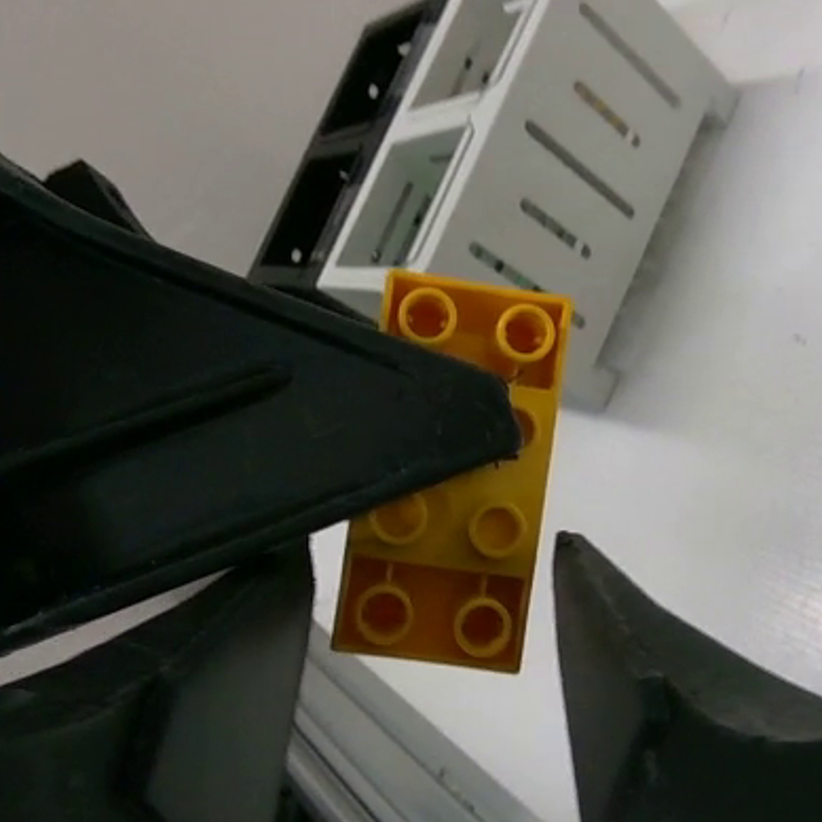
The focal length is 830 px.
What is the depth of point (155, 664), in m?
0.087
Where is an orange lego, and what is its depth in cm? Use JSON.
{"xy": [436, 582], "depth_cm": 13.4}
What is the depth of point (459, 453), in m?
0.125
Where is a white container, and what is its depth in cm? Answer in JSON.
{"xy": [558, 100], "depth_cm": 37.9}
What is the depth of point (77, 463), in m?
0.118
